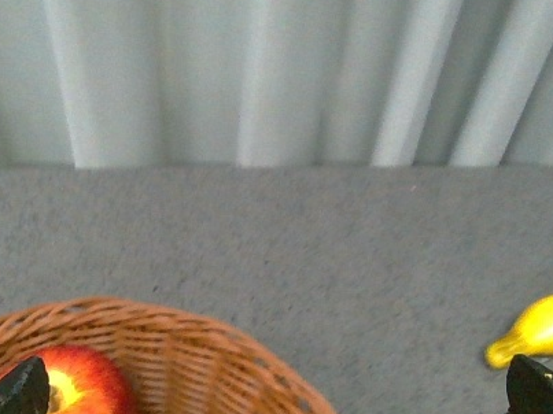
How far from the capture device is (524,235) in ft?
1.460

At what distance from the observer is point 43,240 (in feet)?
1.279

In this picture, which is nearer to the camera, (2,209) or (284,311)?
(284,311)

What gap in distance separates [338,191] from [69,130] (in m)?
0.228

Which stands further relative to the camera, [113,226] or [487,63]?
[487,63]

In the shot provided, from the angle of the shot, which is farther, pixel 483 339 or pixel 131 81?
pixel 131 81

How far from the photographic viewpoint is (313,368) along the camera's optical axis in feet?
1.080

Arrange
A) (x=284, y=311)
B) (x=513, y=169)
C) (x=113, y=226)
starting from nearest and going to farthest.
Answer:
(x=284, y=311)
(x=113, y=226)
(x=513, y=169)

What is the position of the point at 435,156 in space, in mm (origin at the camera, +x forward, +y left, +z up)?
(521, -143, 44)

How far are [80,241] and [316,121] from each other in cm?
22.4

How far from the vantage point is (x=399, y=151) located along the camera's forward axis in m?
0.494

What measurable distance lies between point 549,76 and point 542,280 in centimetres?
18.8

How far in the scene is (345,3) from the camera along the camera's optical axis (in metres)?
0.427

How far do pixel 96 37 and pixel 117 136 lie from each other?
8.6cm

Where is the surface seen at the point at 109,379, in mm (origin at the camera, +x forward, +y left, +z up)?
(229, 73, -76)

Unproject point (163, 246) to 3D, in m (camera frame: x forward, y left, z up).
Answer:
(0.397, 0.083, -0.029)

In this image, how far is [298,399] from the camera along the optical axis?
24.1 cm

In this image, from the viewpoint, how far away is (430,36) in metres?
0.424

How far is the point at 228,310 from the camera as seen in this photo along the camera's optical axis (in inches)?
14.04

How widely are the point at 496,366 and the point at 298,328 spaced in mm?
120

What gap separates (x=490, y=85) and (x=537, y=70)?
35 millimetres

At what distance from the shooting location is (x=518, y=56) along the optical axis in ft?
1.464

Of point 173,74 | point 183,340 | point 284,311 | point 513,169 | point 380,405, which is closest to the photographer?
point 183,340
